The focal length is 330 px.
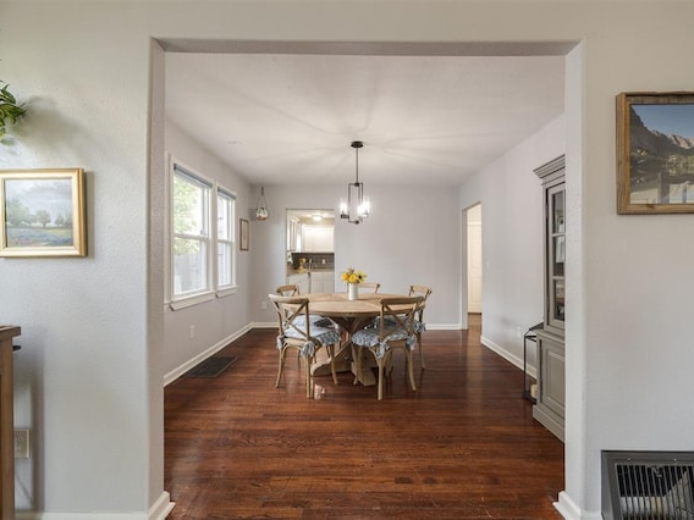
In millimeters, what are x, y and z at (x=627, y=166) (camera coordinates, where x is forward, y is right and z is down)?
(1425, 1243, -414)

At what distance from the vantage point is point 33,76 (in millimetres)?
1512

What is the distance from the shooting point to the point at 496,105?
2674mm

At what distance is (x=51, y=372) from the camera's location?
1513 mm

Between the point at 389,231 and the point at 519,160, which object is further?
the point at 389,231

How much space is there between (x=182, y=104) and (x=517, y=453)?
355 cm

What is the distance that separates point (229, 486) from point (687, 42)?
3098 mm

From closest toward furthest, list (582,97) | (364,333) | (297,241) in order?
(582,97) < (364,333) < (297,241)

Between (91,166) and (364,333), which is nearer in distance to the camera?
(91,166)

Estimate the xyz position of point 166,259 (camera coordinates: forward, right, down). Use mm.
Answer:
(3219, -1734, -6)

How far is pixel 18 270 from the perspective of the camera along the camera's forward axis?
4.99ft

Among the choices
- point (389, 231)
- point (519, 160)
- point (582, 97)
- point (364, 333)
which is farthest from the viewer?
point (389, 231)

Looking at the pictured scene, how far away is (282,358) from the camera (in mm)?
3088

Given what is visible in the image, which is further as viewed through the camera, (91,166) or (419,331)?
(419,331)

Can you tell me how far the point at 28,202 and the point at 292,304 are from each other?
1814mm

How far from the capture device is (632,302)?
4.78 ft

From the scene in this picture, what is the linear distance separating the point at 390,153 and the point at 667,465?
346cm

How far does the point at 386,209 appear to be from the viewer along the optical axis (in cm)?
572

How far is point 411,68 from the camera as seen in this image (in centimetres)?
218

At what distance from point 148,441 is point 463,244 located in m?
5.10

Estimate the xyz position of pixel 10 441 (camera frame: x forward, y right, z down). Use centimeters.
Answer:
(141, -141, 76)

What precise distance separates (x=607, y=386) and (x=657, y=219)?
2.59 feet

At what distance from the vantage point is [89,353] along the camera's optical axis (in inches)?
59.4
